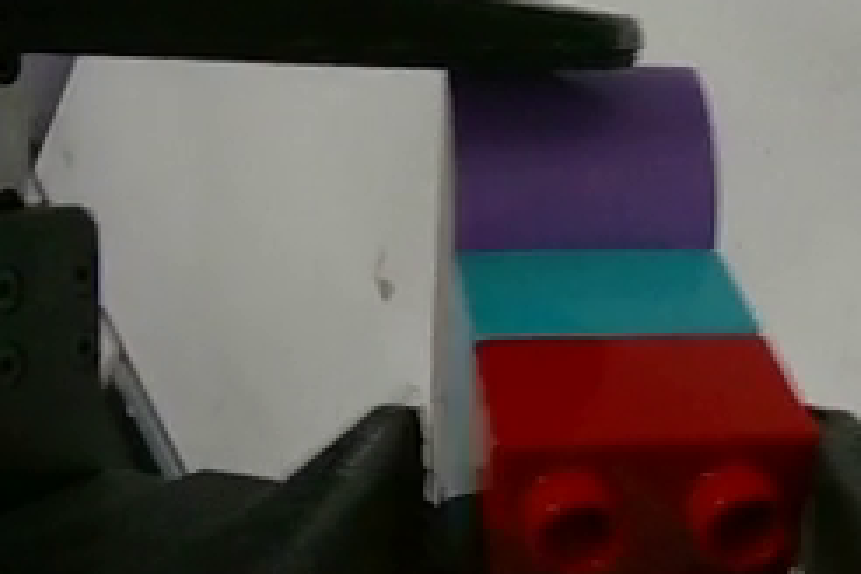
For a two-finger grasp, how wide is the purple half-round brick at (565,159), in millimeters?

20 millimeters.

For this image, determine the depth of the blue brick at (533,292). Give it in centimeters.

14.8 centimeters.

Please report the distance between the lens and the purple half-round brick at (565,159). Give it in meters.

0.156 meters.

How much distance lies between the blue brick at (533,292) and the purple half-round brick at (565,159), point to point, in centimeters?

1.7 centimeters.

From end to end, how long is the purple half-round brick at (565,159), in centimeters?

3.0 centimeters.

